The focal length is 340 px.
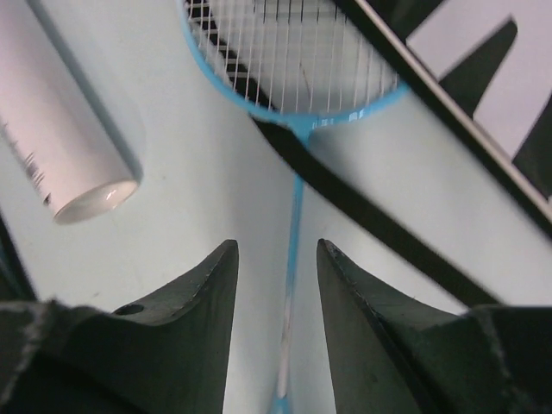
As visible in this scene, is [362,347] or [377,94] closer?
[362,347]

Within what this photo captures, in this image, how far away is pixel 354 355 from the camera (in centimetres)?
7.6

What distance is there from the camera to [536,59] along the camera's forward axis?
17.6 cm

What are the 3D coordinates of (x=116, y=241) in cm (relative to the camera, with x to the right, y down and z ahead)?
(-15.1, 3.5, 31.5)

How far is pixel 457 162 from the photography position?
22.1 centimetres

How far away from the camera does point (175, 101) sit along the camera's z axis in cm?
28.0

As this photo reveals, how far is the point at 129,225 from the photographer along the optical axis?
1.008ft

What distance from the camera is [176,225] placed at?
0.293m

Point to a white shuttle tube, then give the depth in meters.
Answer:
(60, 139), 0.243 meters

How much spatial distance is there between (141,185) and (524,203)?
0.934 ft

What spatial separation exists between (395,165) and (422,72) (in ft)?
0.202

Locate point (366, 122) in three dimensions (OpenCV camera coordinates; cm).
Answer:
(6.2, -5.6, 23.3)

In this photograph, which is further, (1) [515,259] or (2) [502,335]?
(1) [515,259]

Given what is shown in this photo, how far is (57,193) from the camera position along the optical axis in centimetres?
23.5

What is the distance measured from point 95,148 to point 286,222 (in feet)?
0.504

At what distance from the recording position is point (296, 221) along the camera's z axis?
25.6 centimetres

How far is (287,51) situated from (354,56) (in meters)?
0.051

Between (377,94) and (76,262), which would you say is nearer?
(377,94)
